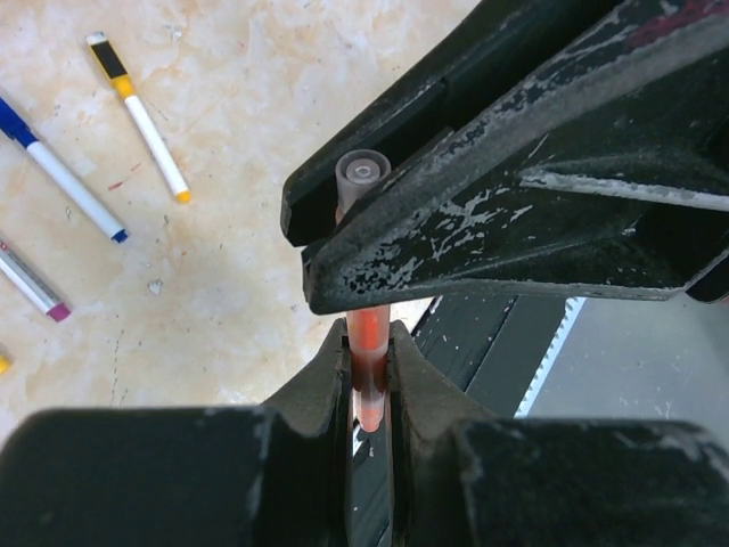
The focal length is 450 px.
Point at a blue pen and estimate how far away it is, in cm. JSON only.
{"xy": [59, 171], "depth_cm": 25.6}
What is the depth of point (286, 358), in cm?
30.8
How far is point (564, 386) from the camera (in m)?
0.400
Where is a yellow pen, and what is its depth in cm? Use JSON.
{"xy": [103, 50], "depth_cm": 26.9}
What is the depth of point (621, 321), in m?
0.436
